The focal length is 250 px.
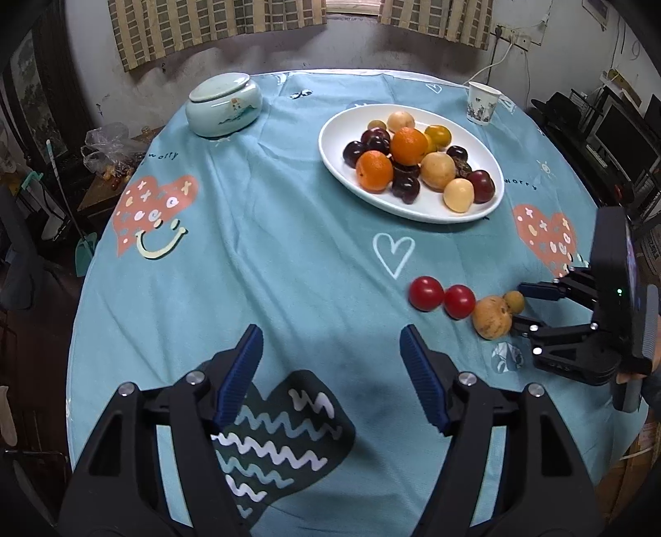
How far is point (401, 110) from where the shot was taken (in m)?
0.356

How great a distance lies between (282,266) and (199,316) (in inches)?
3.70

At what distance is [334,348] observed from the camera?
0.203m

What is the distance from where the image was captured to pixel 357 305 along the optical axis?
22.3 centimetres

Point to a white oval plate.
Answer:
(413,210)

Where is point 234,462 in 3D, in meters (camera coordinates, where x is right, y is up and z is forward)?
(-0.078, -0.162, 0.146)

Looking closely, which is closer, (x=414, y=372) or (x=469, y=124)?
(x=414, y=372)

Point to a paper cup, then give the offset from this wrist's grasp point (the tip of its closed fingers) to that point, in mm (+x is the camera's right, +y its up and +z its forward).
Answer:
(481, 103), offset (299, 349, 233)

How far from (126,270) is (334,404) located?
27.0 cm

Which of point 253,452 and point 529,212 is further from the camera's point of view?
point 529,212

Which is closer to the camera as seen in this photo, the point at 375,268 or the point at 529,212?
the point at 375,268

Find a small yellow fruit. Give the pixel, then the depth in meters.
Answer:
[514, 299], 0.205 meters

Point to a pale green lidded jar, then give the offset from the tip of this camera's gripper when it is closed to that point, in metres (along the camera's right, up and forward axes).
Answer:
(223, 105), offset (-0.164, 0.274, 0.179)

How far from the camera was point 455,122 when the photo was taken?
39.4 cm

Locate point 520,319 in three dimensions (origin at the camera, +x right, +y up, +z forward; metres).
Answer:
(0.181, -0.054, 0.187)

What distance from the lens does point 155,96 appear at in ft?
2.622

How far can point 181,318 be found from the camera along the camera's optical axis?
0.685 ft

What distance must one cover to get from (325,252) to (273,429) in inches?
6.64

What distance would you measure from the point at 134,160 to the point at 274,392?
105.4 cm

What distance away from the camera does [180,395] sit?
6.3 centimetres

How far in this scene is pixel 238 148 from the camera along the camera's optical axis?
0.333 metres

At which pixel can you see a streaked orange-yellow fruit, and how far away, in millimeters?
(491, 318), 187 millimeters
